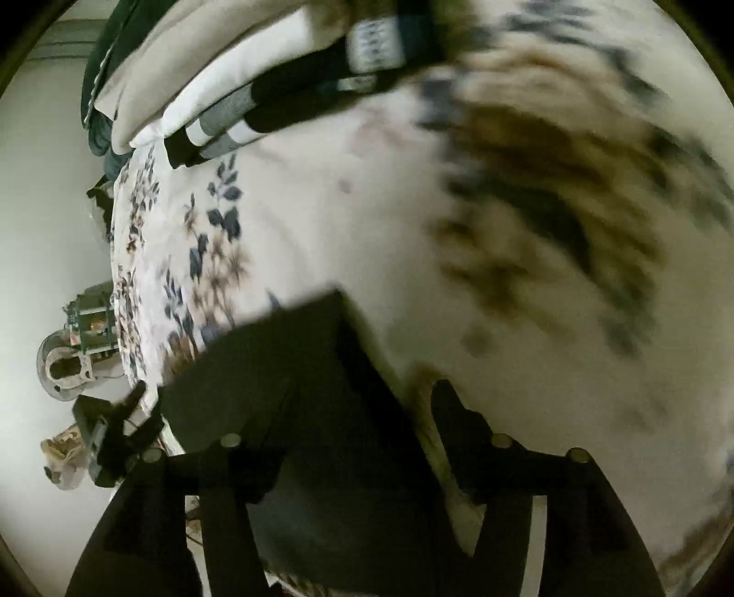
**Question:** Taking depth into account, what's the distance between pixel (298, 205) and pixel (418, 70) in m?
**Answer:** 0.124 m

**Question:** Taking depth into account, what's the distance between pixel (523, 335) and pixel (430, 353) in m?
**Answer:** 0.052 m

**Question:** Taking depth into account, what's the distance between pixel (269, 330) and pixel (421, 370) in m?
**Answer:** 0.121 m

